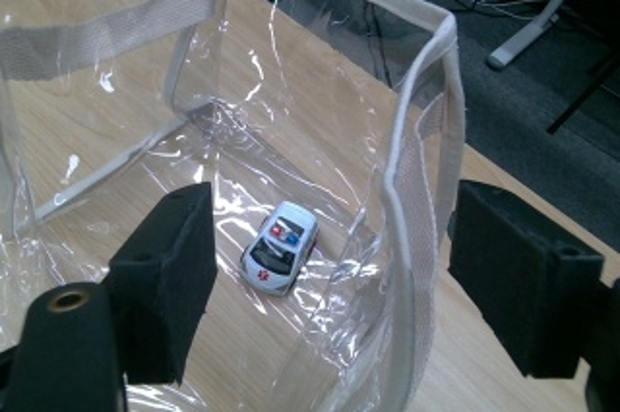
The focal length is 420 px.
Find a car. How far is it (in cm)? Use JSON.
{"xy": [278, 246], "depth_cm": 28.5}
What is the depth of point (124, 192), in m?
0.327
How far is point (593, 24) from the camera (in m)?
1.753
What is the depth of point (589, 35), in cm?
176.2
